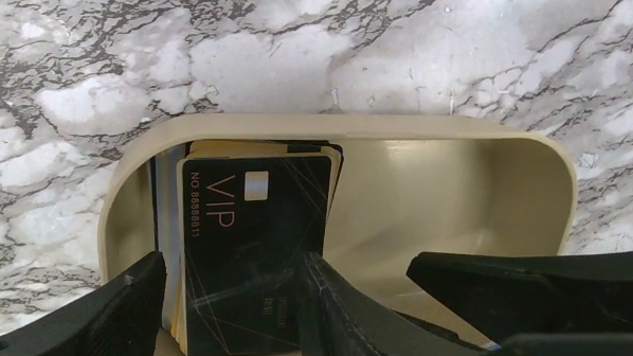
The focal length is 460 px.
If the camera panned right, would the tan dish located at (457,182)'s distance from the centre of the view grow?
no

If a hook dragged the tan dish located at (457,182) horizontally until it reached the nearer side edge of the picture, would it move left or right?
right

